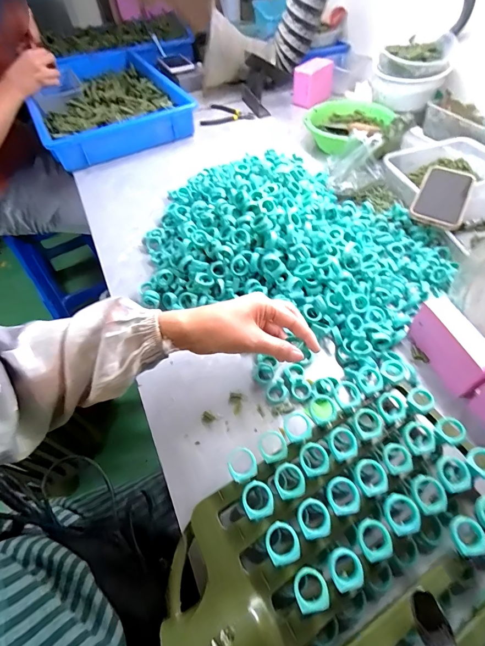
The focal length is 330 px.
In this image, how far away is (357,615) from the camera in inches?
11.36

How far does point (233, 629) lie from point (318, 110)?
93.7cm

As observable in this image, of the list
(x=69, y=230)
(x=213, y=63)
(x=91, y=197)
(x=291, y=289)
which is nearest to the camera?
(x=291, y=289)

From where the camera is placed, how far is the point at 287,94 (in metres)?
0.987

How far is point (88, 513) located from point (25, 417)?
9.44 inches

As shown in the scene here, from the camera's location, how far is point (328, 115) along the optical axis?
806mm

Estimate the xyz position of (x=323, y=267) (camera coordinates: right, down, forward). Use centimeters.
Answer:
(11.8, -8.1, 47.9)

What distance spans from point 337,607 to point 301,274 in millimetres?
370

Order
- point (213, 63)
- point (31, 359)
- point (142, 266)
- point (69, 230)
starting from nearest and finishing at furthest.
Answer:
point (31, 359)
point (142, 266)
point (213, 63)
point (69, 230)

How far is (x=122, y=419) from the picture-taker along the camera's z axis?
1.159 m

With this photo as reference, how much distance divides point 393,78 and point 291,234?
0.574 m

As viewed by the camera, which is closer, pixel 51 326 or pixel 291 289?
pixel 51 326

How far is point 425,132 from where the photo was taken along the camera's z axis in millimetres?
794

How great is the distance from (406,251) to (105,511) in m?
0.616

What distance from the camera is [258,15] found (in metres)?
1.206

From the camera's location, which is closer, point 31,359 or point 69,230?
point 31,359

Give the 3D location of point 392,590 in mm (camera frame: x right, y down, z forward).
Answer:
(136, 241, 296)

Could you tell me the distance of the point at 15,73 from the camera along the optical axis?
0.846m

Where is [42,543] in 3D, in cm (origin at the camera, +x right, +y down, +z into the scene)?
(-21.8, 24.0, 35.8)

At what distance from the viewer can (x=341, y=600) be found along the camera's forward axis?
0.878 ft

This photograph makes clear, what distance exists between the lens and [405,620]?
0.253 metres

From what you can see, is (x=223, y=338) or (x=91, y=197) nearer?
(x=223, y=338)

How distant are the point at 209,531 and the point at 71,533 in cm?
18.8
